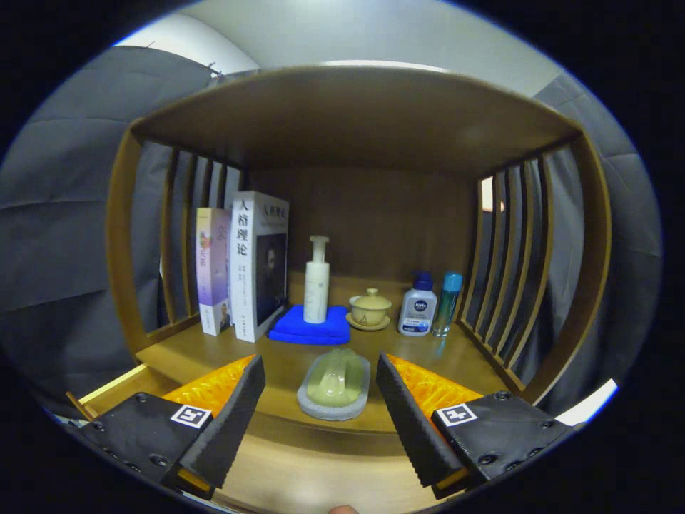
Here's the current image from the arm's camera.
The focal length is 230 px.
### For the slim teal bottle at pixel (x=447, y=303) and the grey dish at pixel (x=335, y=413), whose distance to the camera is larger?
the slim teal bottle

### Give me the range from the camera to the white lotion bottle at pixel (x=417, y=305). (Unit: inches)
approximately 15.3in

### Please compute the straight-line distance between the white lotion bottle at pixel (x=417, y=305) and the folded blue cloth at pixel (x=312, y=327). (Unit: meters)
approximately 0.187m

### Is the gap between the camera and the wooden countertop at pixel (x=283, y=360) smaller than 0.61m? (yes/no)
yes

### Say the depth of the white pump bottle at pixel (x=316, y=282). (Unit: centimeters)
approximately 40.1cm

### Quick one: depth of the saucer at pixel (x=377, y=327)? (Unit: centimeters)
approximately 40.9cm

